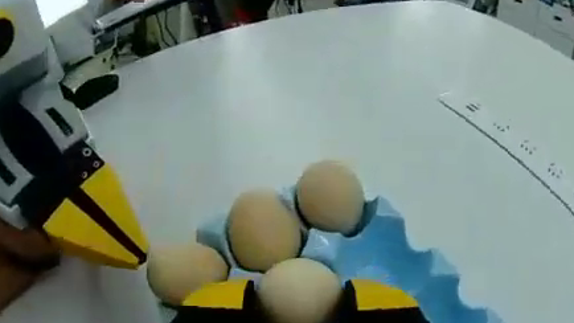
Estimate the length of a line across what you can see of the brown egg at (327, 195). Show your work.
Physical span ≈ 3.9 cm
Endpoints: (297, 190), (363, 201)
Span in the image = √((363 − 297)² + (201 − 190)²) = 67 px
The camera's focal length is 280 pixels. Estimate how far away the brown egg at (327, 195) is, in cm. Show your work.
Distance from the camera = focal length × physical span / span in the image = 280 × 3.9 / 67 = 16.3 cm
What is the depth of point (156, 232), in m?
0.193
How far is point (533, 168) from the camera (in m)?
0.204
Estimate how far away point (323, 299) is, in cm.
9.5
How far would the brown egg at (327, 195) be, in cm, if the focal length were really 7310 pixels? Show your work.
Distance from the camera = focal length × physical span / span in the image = 7310 × 3.9 / 67 = 425.5 cm
